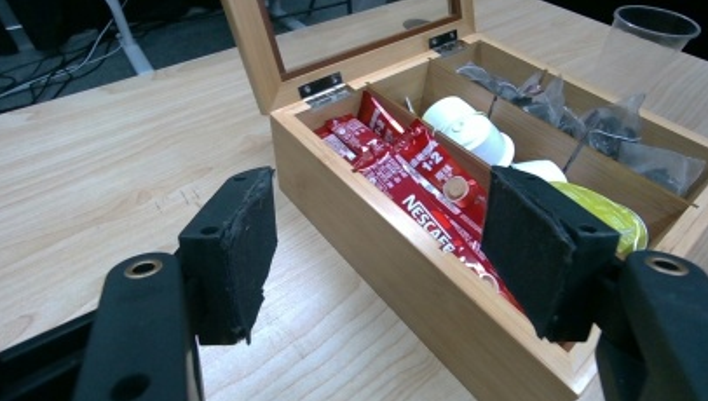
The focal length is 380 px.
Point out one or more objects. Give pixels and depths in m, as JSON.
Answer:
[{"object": "box wall", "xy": [405, 283], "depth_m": 0.210}, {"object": "cup", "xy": [649, 35], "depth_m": 0.345}]

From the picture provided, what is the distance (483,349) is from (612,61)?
1.181ft

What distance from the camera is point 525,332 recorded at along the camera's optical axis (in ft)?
0.520

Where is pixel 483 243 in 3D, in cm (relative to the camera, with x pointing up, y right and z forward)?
(-1.2, 3.8, 11.0)

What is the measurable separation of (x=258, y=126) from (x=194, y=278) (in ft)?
1.007

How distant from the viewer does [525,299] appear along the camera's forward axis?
8.8 cm

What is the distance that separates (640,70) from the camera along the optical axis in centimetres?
37.2

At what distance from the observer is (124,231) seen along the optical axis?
0.899 ft

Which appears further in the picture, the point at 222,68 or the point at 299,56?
the point at 222,68

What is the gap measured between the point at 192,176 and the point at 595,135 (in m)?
0.307

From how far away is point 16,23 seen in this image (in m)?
1.613

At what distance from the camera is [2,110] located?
1.390 metres

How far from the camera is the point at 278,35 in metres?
0.267

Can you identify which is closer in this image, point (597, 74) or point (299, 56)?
point (299, 56)

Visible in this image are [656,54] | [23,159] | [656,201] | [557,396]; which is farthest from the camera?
[656,54]

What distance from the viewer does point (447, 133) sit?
0.258 metres

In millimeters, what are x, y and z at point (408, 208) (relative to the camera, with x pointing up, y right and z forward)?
(-4, 31, 212)

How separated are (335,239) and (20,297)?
0.201 meters
